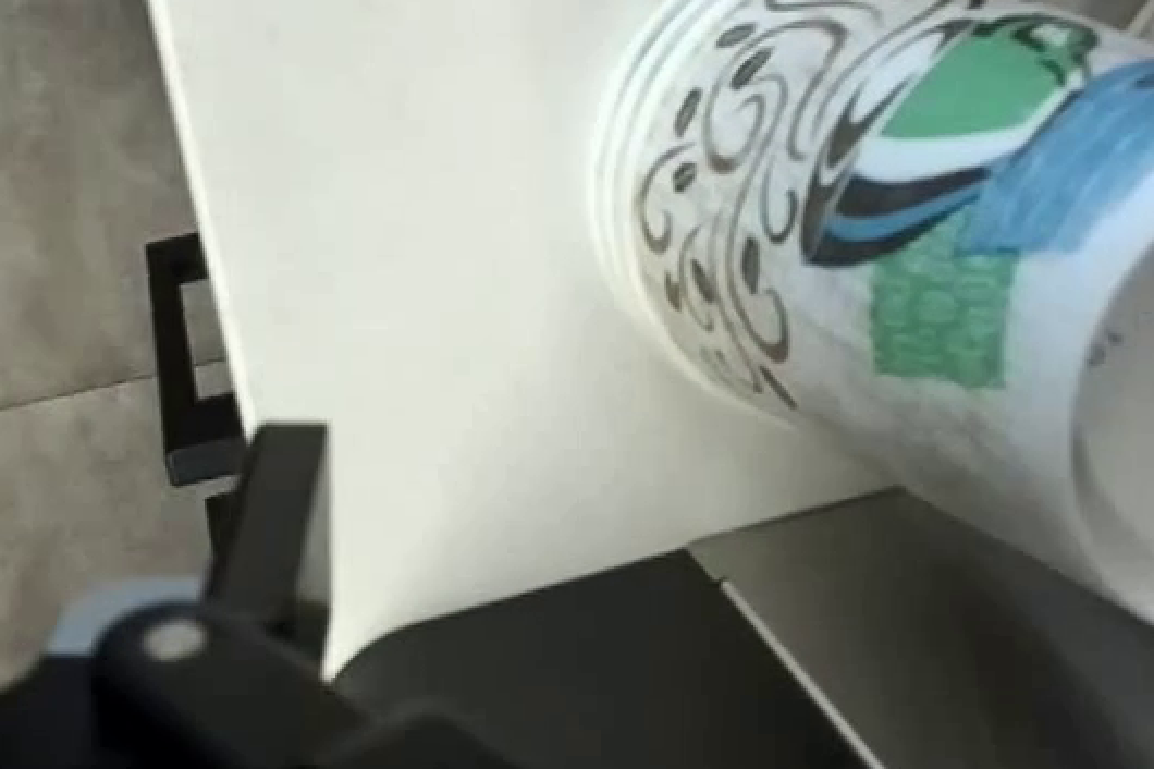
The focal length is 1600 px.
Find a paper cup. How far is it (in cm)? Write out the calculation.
Position in the image: (996, 242)
Edge pixels: (958, 514), (1150, 49)
Size in the image = √((1150 - 958)² + (514 - 49)²) = 503 px
True size ≈ 6.3 cm
Distance = focal length · true size / size in the image = 1600 · 6.3 / 503 = 20.0 cm
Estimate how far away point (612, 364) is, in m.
0.313
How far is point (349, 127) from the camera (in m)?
0.289
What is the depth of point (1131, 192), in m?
0.177
